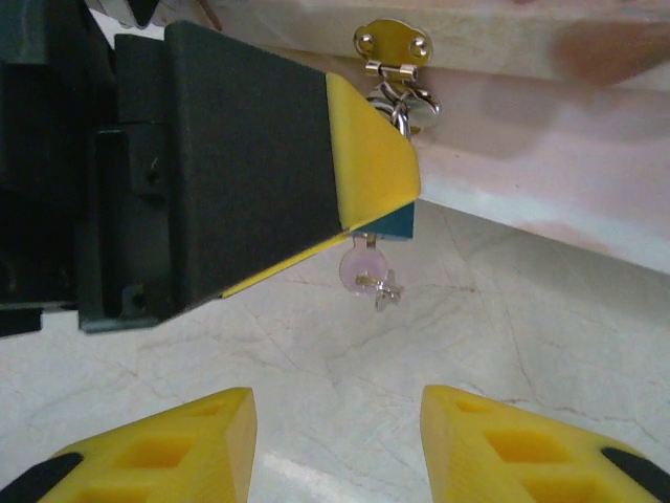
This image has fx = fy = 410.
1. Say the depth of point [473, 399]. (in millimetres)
82 millimetres
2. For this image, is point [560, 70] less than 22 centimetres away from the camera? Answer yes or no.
Yes
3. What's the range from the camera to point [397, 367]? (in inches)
8.4 inches
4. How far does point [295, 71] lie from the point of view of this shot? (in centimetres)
8.8 centimetres
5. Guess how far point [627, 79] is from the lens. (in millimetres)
85 millimetres
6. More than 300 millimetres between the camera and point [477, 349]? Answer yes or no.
No
